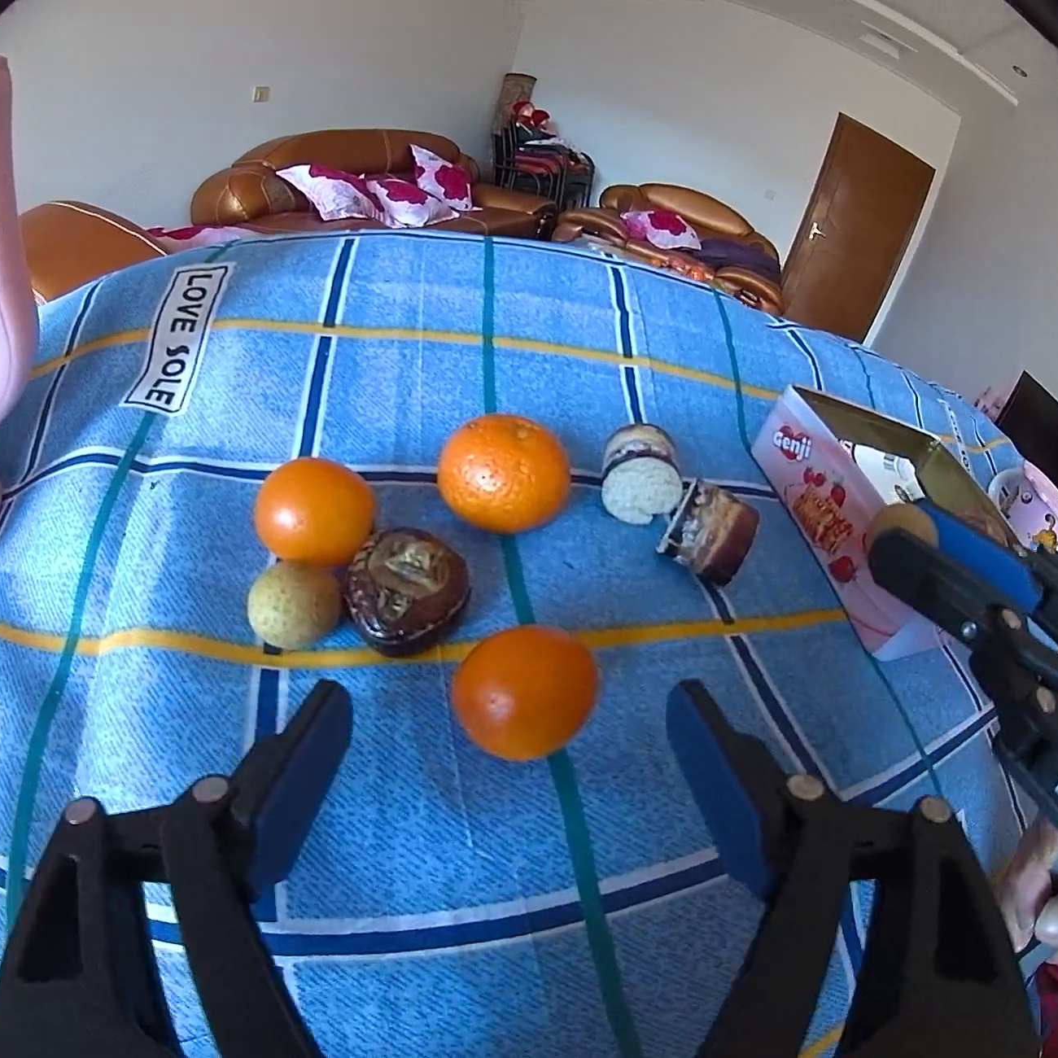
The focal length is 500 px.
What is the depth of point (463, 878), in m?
0.101
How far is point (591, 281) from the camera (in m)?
0.254
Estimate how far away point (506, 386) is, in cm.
22.5
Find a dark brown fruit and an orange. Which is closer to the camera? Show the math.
Dark brown fruit: at (407, 588), depth ≈ 13.4 cm
Orange: at (525, 690), depth ≈ 11.1 cm
Comparison: 11.1 < 13.4
Answer: orange
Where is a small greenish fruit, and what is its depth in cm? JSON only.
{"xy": [293, 605], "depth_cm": 12.2}
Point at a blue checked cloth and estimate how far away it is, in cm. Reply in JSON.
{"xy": [401, 359], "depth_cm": 21.4}
